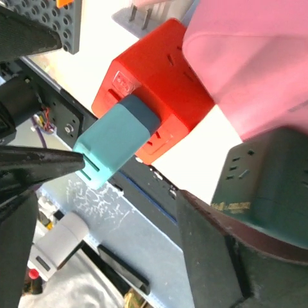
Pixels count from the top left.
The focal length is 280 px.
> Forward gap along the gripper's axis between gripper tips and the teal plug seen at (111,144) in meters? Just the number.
0.014
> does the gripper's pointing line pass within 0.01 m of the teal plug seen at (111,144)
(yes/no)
no
